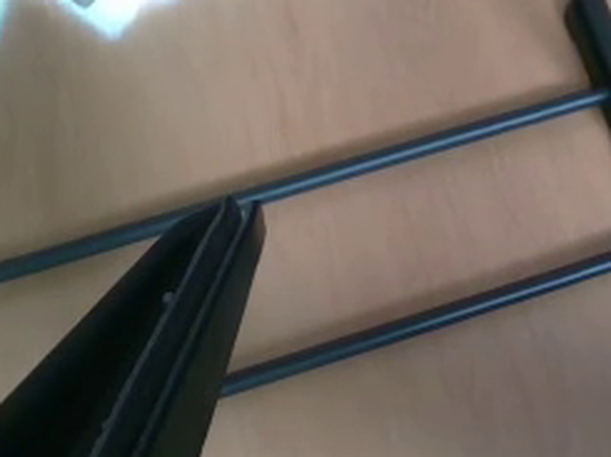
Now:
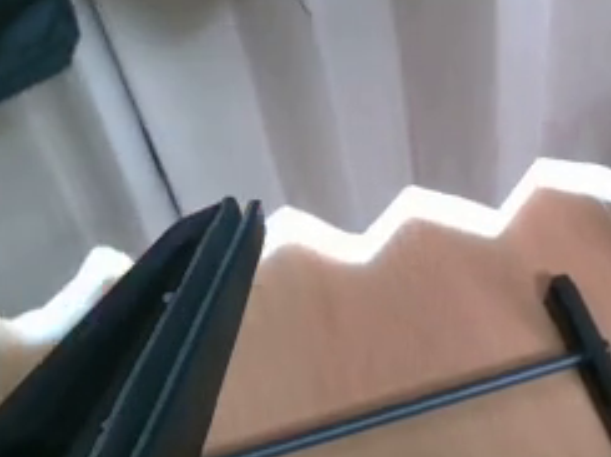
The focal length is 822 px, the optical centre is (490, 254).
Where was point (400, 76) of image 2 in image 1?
out of view
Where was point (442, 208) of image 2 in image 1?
out of view
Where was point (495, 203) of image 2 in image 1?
out of view
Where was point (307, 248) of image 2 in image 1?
out of view
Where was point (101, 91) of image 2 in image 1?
out of view
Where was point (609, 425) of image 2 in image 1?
out of view
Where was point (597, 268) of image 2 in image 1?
out of view
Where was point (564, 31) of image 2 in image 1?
out of view
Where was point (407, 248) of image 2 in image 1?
out of view
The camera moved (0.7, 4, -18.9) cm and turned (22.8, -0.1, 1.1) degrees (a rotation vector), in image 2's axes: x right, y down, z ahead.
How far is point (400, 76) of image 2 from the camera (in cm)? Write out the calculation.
In image 1: out of view, so can't triangulate
Depth: about 99.5 cm
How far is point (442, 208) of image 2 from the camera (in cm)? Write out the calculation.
In image 1: out of view, so can't triangulate
Depth: about 115.5 cm
